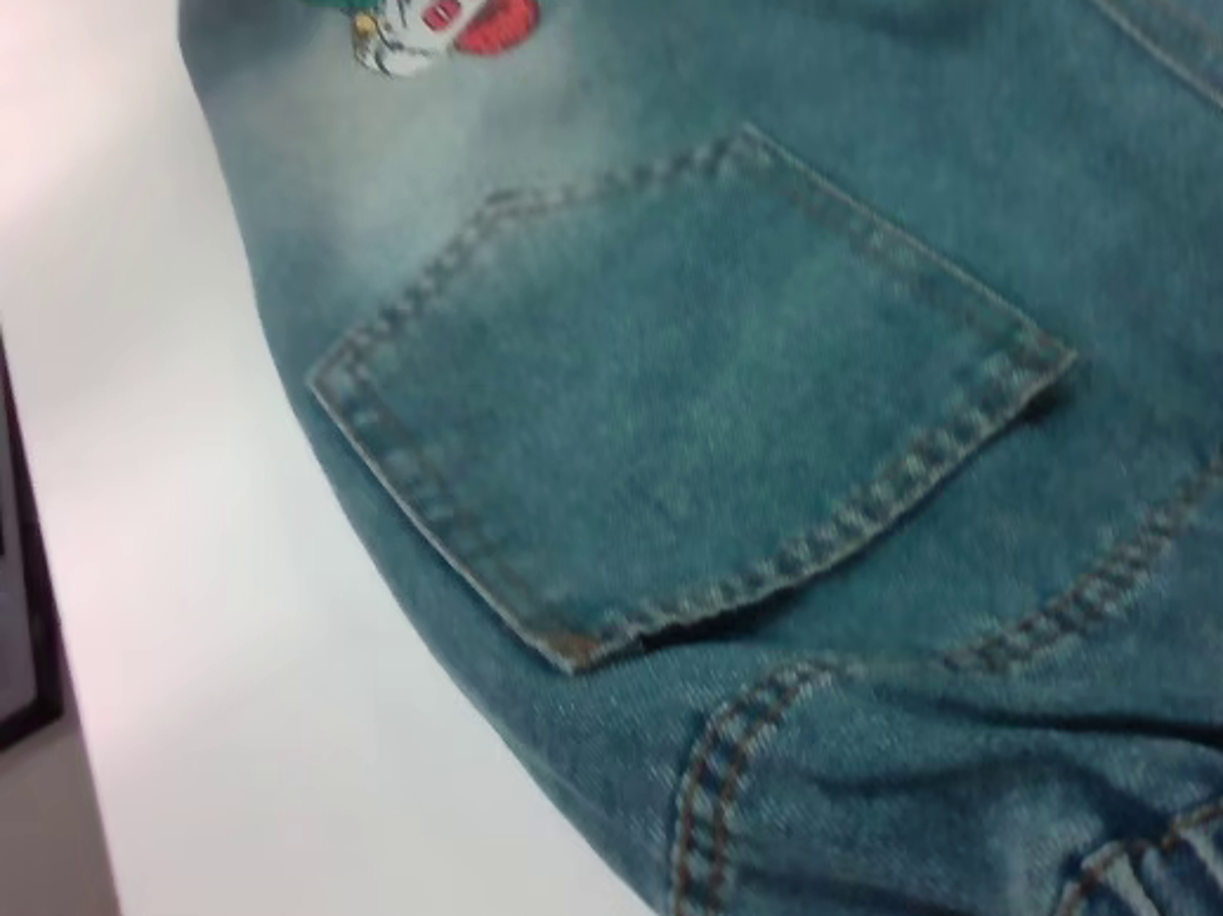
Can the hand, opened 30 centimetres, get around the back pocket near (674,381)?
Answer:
yes
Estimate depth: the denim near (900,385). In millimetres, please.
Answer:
around 286 millimetres
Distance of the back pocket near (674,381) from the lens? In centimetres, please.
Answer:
around 30.5 centimetres
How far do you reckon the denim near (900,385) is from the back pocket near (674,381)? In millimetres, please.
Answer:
around 50 millimetres
